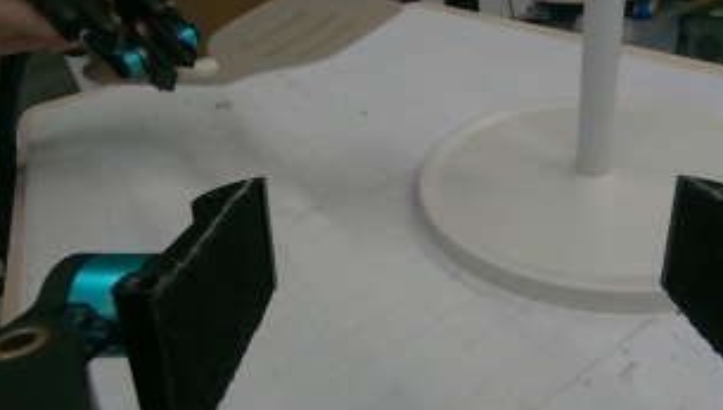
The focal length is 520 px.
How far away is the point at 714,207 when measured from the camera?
0.080 metres

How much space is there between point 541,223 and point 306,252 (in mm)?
128

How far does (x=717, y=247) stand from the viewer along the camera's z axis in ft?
0.262

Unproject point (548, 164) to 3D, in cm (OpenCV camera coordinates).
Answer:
(11.4, -2.4, 30.2)

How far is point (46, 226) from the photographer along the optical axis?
0.371 meters

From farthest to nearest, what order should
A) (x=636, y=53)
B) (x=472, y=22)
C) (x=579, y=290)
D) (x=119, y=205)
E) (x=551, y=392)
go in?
(x=472, y=22), (x=636, y=53), (x=119, y=205), (x=579, y=290), (x=551, y=392)

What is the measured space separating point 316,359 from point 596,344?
117 mm

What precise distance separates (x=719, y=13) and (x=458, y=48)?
4.353ft

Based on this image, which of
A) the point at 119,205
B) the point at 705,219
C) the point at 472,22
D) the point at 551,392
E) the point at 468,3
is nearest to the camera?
the point at 705,219

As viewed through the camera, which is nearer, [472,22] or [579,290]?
[579,290]

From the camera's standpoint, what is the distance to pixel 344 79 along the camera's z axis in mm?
527

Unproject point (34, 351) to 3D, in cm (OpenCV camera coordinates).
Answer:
(-3.6, 1.6, 6.1)

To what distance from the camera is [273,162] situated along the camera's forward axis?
393 mm

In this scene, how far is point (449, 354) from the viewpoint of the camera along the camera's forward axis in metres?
0.214

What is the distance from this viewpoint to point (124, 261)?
81 mm

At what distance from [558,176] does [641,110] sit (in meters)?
0.104

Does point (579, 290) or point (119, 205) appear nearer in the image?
point (579, 290)

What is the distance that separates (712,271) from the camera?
8.1 centimetres

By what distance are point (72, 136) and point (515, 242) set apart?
0.447 meters

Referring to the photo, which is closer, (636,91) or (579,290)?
(579,290)

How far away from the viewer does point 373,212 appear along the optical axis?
12.32 inches

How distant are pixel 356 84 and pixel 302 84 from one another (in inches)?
2.43

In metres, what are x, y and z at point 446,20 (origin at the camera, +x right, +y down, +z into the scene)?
(0.113, -0.244, 0.664)
